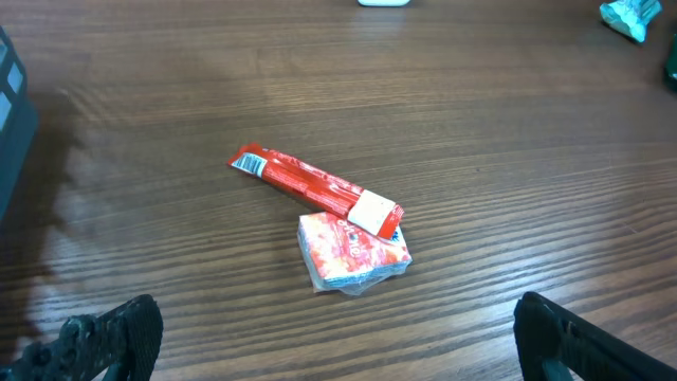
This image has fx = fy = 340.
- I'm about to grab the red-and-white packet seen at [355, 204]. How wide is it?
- about 0.025m
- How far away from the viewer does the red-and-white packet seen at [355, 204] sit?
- about 0.252m
